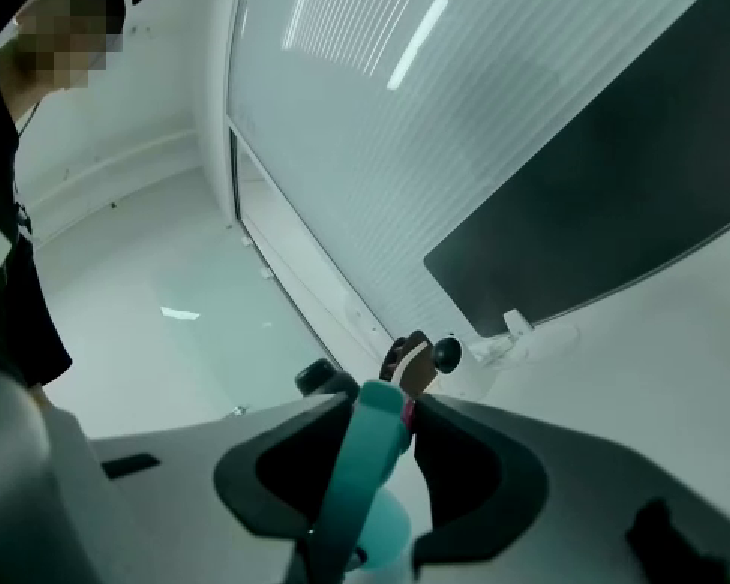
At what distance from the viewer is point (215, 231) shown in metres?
1.784

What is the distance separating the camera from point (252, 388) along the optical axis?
1549 millimetres

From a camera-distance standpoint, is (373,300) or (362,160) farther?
(373,300)

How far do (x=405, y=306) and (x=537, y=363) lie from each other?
1.414 feet

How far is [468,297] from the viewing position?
1.484 ft

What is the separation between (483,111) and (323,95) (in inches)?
18.16

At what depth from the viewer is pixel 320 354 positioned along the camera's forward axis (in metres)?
1.773

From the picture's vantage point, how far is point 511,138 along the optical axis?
28.0 cm

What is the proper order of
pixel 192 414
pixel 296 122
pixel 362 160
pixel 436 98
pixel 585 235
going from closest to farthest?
1. pixel 585 235
2. pixel 436 98
3. pixel 362 160
4. pixel 296 122
5. pixel 192 414

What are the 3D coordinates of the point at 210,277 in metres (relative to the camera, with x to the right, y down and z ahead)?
(-1.269, -0.110, 1.673)

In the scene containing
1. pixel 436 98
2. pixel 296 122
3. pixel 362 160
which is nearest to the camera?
pixel 436 98

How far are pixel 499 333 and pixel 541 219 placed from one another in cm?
25.6

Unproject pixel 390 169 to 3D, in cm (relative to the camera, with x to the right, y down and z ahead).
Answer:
(5.8, -29.1, 49.4)

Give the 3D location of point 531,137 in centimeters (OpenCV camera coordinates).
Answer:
(25.7, -24.2, 25.7)

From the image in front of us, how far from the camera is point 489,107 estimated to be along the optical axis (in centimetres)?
27.7

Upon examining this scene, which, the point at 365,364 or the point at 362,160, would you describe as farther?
the point at 365,364

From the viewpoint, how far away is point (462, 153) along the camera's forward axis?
1.168 ft

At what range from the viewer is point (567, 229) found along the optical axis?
10.01 inches

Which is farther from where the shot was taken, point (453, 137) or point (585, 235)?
point (453, 137)

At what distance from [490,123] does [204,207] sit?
2343mm

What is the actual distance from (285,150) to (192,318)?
150.5 cm

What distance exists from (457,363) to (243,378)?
1699 mm

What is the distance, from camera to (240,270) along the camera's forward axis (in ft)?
5.786
